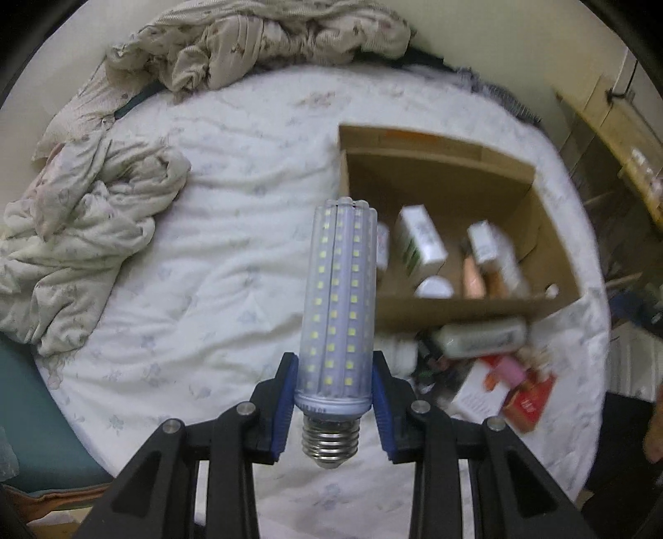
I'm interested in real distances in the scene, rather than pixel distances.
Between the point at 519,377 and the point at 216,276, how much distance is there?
14.85 inches

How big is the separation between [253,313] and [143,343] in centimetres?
15.6

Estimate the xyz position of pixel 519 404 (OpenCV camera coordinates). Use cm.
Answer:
(20.9, 12.6, 21.1)

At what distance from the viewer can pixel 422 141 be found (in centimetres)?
39.0

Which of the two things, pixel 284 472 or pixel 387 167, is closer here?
pixel 284 472

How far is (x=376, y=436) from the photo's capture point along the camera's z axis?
0.219 m

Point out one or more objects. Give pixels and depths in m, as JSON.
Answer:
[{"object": "bed", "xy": [232, 232], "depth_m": 0.325}, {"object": "bulb", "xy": [340, 307], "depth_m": 0.111}]

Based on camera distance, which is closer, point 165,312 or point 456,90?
point 165,312

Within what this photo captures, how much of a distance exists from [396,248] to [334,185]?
0.445 ft

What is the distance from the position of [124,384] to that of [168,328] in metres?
0.097

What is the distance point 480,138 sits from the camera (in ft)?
1.534

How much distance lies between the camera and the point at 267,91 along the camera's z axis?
564 mm

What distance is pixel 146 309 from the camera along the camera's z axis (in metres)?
0.271

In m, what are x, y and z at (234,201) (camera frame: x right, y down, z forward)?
(-0.152, -0.139, 0.354)

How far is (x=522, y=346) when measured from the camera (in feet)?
0.714

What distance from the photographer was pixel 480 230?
0.951 feet

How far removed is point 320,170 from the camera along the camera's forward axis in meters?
0.369

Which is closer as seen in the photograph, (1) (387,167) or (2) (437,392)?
(2) (437,392)
